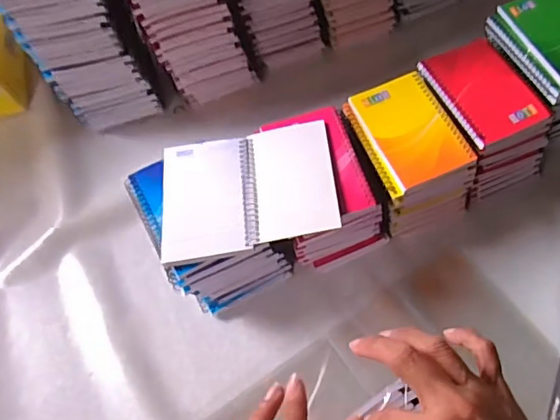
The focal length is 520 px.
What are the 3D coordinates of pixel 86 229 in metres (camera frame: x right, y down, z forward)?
(-0.199, 0.025, 0.626)

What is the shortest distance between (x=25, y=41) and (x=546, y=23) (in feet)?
1.75

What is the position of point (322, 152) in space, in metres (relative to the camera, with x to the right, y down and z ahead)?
(0.047, -0.055, 0.522)

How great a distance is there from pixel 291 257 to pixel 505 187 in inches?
9.78

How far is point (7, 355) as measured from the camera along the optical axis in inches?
22.22

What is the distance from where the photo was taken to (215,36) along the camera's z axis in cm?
63.0

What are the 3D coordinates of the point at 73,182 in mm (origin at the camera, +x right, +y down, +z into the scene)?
(-220, -26, 660)

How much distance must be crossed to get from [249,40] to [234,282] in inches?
12.28

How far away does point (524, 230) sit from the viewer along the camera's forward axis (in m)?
0.53

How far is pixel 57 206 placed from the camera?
2.121 feet

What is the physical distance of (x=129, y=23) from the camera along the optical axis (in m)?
0.61

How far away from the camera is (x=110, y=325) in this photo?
0.57 meters

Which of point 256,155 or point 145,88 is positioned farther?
point 145,88

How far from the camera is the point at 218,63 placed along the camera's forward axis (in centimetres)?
65.7

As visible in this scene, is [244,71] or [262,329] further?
[244,71]

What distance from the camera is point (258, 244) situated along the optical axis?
0.49 metres

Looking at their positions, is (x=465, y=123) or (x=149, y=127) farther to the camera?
(x=149, y=127)

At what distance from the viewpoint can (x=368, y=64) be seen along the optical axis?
75.1 cm

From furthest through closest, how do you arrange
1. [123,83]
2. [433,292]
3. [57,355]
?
[123,83]
[57,355]
[433,292]

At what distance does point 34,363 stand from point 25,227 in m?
0.16

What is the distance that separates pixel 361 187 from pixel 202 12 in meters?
0.27

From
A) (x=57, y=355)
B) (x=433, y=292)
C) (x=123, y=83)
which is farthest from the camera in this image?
(x=123, y=83)

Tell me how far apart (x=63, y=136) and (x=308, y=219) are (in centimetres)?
36.3
